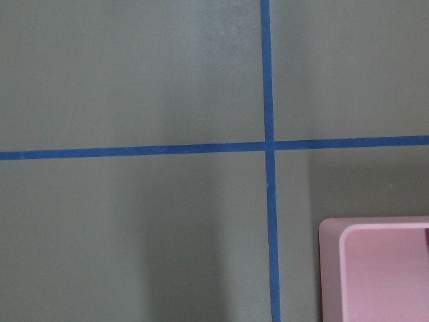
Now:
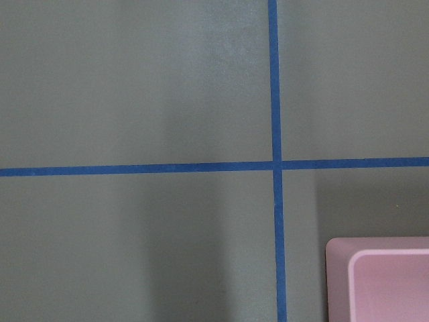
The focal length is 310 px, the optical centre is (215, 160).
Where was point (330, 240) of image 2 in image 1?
[323, 221]
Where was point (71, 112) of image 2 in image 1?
[60, 94]
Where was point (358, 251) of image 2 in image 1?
[350, 225]
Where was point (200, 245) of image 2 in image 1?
[192, 227]
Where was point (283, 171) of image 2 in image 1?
[276, 151]
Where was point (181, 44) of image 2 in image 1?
[171, 24]
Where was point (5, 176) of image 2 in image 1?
out of view
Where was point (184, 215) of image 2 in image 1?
[175, 198]
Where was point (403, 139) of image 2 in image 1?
[397, 118]
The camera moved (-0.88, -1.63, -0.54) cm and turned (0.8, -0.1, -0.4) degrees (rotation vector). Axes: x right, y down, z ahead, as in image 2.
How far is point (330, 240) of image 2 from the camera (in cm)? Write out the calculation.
Same point in image 1: (323, 221)
Lens distortion: small
Corrected for the turn = (323, 221) rotated by (-0.8, 0.1, 0.4) degrees = (323, 226)
Parallax in y = 226 - 240 = -14 px
Pixels from centre = 226 - 160 = 66 px
Depth = (focal length * move down - pixels from centre * move ahead) / parallax = (310 * (-1.63) - 66 * (-0.54)) / (-14) = (-505.3 - (-35.64)) / (-14) = -469.66 / (-14) = 33.5 cm
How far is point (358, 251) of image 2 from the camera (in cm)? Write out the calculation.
Same point in image 1: (350, 225)
Lens distortion: small
Corrected for the turn = (350, 225) rotated by (-0.8, 0.1, 0.4) degrees = (351, 231)
Parallax in y = 231 - 251 = -20 px
Pixels from centre = 231 - 160 = 71 px
Depth = (focal length * move down - pixels from centre * move ahead) / parallax = (310 * (-1.63) - 71 * (-0.54)) / (-20) = (-505.3 - (-38.34)) / (-20) = -466.96 / (-20) = 23.3 cm
